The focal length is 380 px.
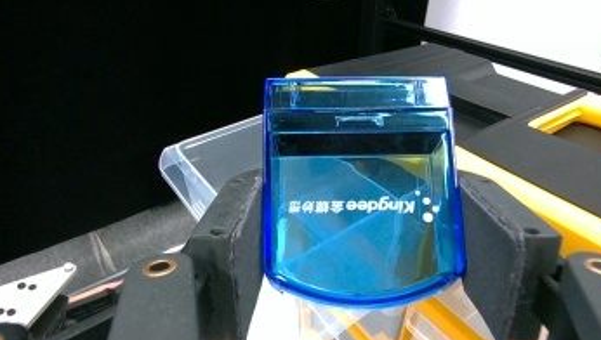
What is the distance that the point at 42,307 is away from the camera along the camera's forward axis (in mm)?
275

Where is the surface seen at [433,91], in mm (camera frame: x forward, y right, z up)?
(101, 37, 22)

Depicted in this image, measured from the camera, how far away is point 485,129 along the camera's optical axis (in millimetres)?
188

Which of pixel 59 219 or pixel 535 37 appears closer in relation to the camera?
pixel 535 37

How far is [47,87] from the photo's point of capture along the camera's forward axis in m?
1.071

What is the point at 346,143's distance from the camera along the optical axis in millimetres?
98

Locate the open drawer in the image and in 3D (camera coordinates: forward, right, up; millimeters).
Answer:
[211,163], at (246, -57, 4)

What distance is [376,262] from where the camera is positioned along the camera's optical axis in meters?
0.091

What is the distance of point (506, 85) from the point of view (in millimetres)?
256

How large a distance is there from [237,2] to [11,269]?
3.868 ft

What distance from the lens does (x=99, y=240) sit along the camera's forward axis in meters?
1.469

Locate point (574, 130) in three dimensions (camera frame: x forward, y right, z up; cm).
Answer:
(21.6, 16.5, 2.4)

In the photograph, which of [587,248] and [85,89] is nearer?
[587,248]

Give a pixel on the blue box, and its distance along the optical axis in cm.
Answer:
(358, 202), 9.5 cm

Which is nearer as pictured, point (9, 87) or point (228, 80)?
point (9, 87)

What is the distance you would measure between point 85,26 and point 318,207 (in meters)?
1.173

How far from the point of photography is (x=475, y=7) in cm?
116.4

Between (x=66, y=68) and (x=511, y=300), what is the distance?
48.92 inches

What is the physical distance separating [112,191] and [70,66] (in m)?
0.452
